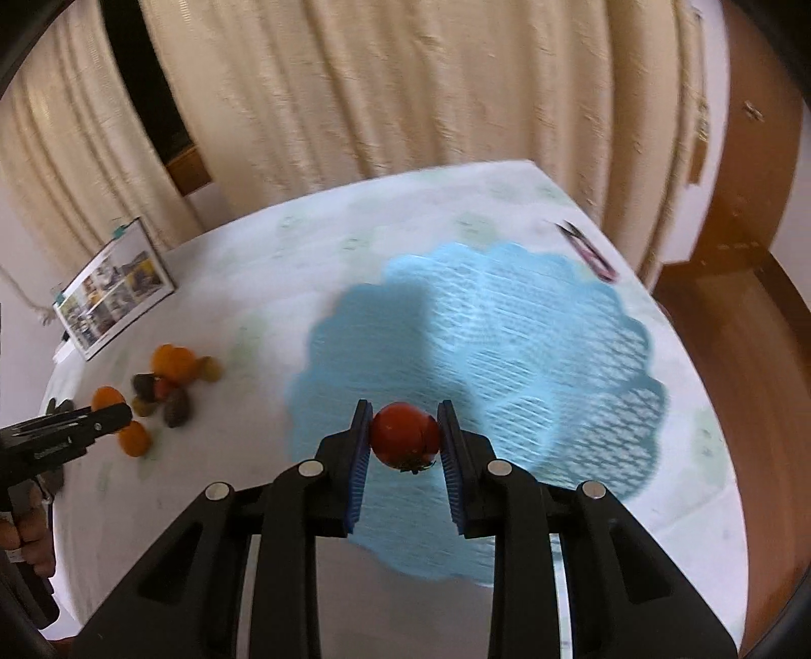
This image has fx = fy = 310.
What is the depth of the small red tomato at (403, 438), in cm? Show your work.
Actual size ≈ 2.4 cm
Opposite edges: (389, 467), (419, 408)
Size in pixels = √((419 - 389)² + (467 - 408)²) = 66 px
Distance = focal length · actual size / size in pixels = 310 · 2.4 / 66 = 11.3 cm
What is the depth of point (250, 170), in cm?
58.3
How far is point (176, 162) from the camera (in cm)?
55.6
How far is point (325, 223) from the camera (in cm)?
39.6
